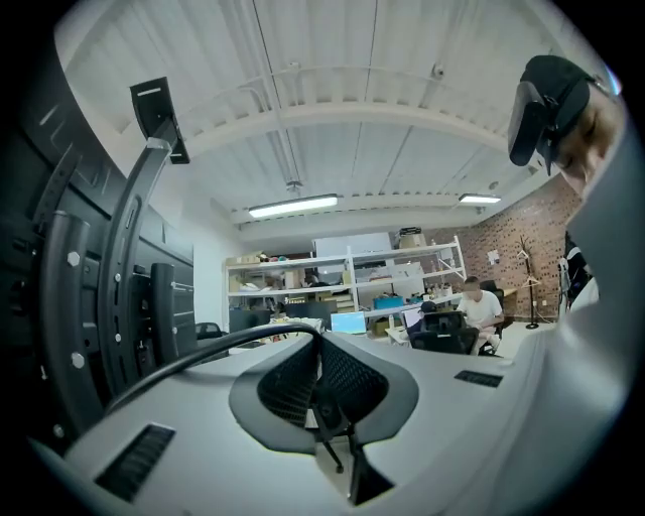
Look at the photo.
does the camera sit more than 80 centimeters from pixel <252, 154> yes
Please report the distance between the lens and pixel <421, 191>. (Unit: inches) roughly 101.2 inches
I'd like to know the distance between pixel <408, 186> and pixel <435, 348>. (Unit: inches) roughly 101.5 inches
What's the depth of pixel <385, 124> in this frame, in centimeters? roughly 125.5 centimeters
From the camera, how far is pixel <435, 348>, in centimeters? roughly 88.3 centimeters
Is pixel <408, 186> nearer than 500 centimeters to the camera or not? yes
